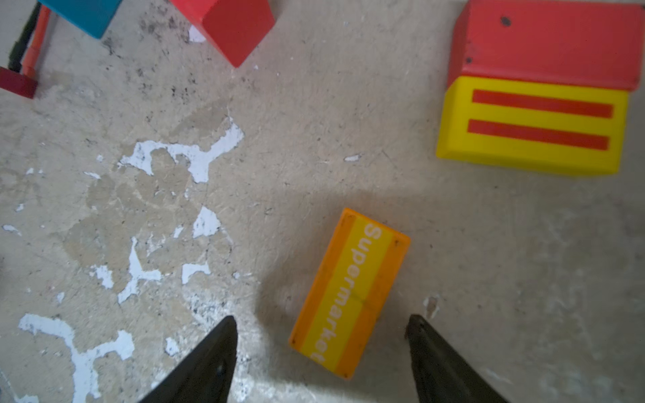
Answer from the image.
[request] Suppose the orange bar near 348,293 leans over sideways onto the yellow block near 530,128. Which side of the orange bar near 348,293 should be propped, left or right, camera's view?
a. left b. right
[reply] b.
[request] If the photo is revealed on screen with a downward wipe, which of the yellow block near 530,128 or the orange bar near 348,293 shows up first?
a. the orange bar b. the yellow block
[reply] b.
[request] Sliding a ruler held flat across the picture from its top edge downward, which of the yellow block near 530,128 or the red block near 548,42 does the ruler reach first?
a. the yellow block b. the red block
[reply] b.
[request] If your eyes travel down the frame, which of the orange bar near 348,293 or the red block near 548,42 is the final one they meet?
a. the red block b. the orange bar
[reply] b.
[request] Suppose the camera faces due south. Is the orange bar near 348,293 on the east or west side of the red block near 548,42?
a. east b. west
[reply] a.
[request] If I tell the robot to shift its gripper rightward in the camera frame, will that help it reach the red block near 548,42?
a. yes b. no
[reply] a.
